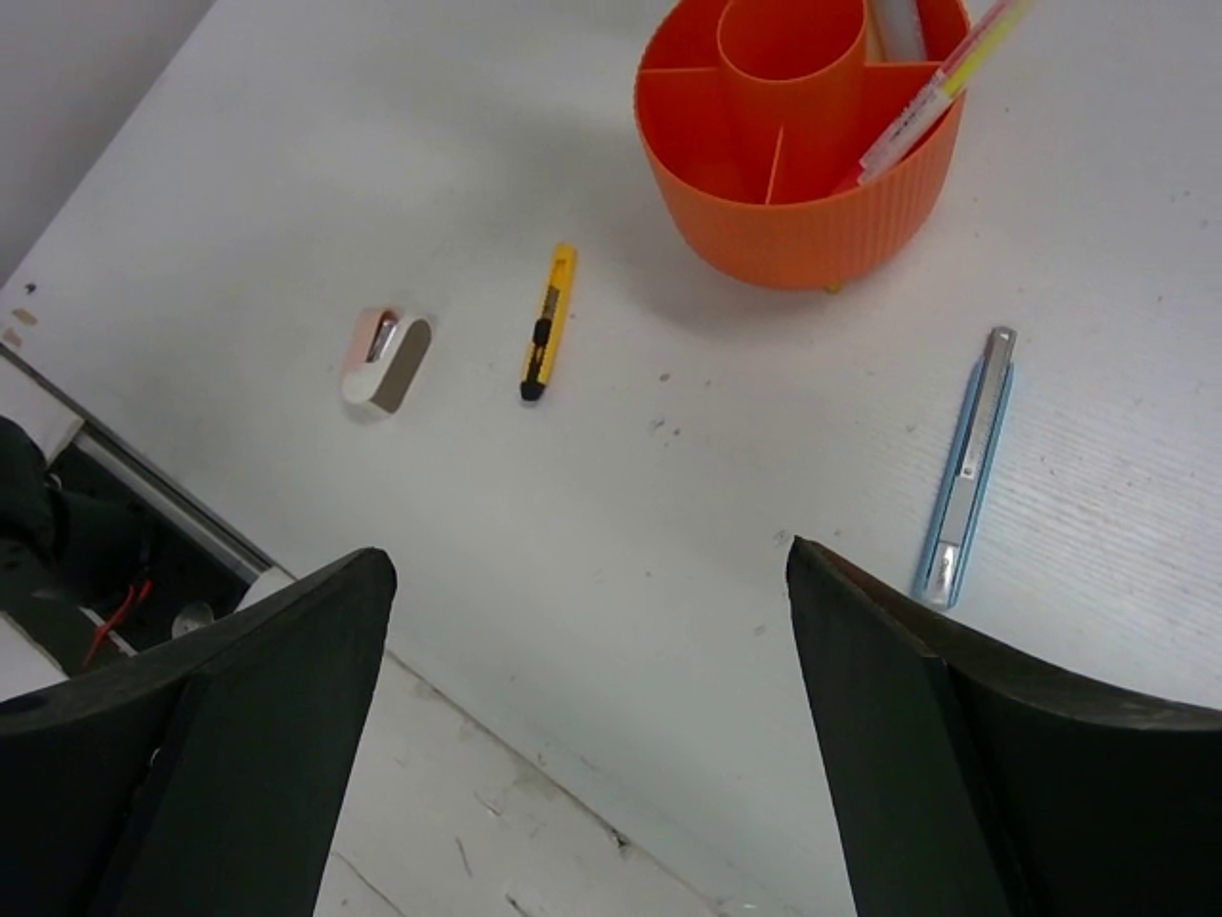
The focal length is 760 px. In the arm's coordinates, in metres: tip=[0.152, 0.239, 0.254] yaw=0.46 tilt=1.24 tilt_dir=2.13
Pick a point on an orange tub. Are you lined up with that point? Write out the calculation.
Orange tub: pixel (760, 100)
Spot straight below the gripper: (742, 667)
Offset right in the picture ≈ 0.039 m
Offset up in the picture ≈ 0.221 m
Picture right, in the arm's axes = (cos(yaw), sin(yaw)) = (cos(0.46), sin(0.46)) = (0.896, 0.444)
Picture up, in the arm's axes = (-sin(yaw), cos(yaw)) = (-0.444, 0.896)
Move = offset right * picture right + offset up * picture up = 0.039 * (0.896, 0.444) + 0.221 * (-0.444, 0.896) = (-0.063, 0.215) m
New position = tip + move = (0.152, 0.239) + (-0.063, 0.215) = (0.089, 0.454) m
Length of the move = sqrt((-0.063)^2 + 0.215^2) = 0.224 m
Lined up (within 0.02 m)? 0.224 >= 0.02, so no
